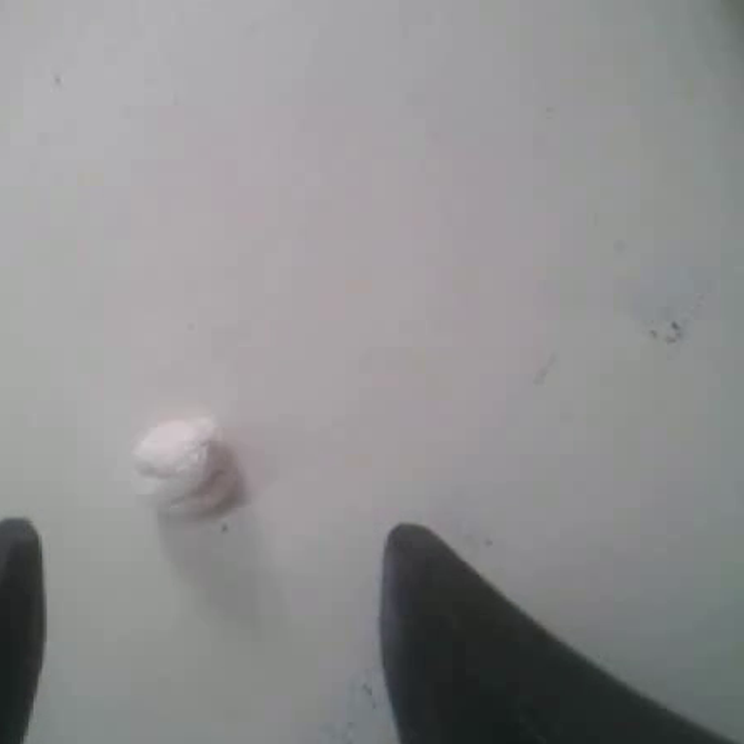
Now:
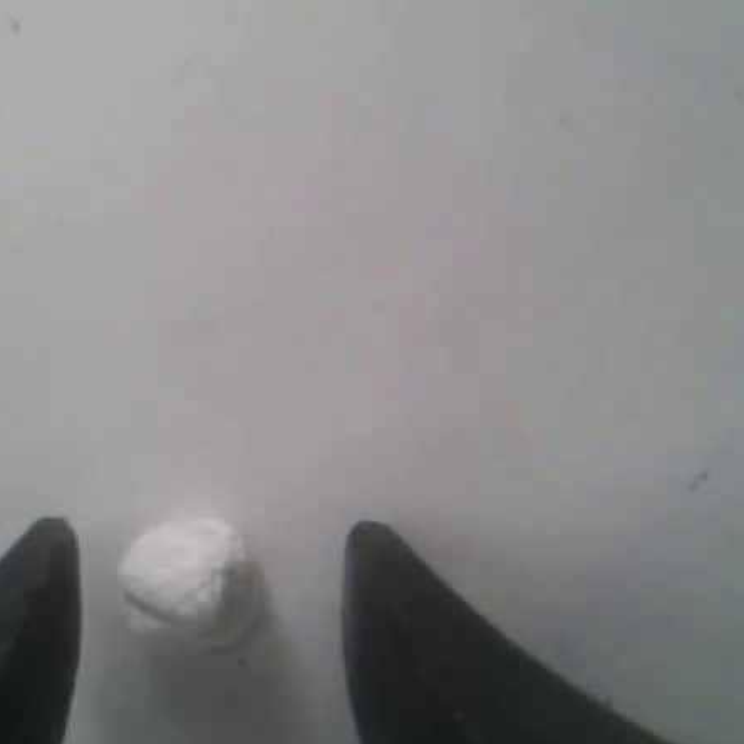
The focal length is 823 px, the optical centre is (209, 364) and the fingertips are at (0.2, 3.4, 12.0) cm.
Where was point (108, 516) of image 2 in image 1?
[122, 419]
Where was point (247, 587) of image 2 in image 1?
[226, 464]
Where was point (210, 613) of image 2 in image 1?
[198, 479]
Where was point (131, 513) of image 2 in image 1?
[139, 416]
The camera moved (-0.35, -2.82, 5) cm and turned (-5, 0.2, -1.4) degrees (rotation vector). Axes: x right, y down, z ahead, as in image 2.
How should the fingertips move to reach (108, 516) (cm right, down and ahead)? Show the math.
In image 1: (122, 419)
Lens distortion: small
Corrected for the turn = (122, 419) rotated by (5, -0.2, 1.4) degrees = (119, 345)
Shift in y = 345 - 516 = -171 px
Pixels from centre = 345 - 364 = -19 px
Depth = (focal length * move down - pixels from centre * move ahead) / shift = (823 * (-2.82) - (-19) * 5) / (-171) = (-2320.86 - (-95)) / (-171) = -2225.86 / (-171) = 13.0 cm
Right of the camera = (x - centre x) * depth / focal length = (108 - 209) * 13.0 / 823 = -1.6 cm
Down from the camera = (y - centre y) * depth / focal length = (516 - 364) * 13.0 / 823 = 2.4 cm
From the fingertips = (right, down, depth) - fingertips = (-1.6, 2.4, 13.0) - (0.2, 3.4, 12.0) = (-1.8, -1.0, 1.0) cm
Would the fingertips close on that exact spot? maybe
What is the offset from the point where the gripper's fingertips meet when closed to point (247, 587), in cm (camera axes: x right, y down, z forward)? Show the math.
In image 1: (226, 464)
Lens distortion: small
Corrected for the turn = (226, 464) rotated by (5, -0.2, 1.4) degrees = (221, 392)
Shift in y = 392 - 587 = -195 px
Pixels from centre = 392 - 364 = 28 px
Depth = (focal length * move down - pixels from centre * move ahead) / shift = (823 * (-2.82) - 28 * 5) / (-195) = (-2320.86 - 140) / (-195) = -2460.86 / (-195) = 12.6 cm
Right of the camera = (x - centre x) * depth / focal length = (247 - 209) * 12.6 / 823 = 0.6 cm
Down from the camera = (y - centre y) * depth / focal length = (587 - 364) * 12.6 / 823 = 3.4 cm
From the fingertips = (right, down, depth) - fingertips = (0.6, 3.4, 12.6) - (0.2, 3.4, 12.0) = (0.4, 0.0, 0.6) cm
Would the fingertips close on that exact spot? maybe
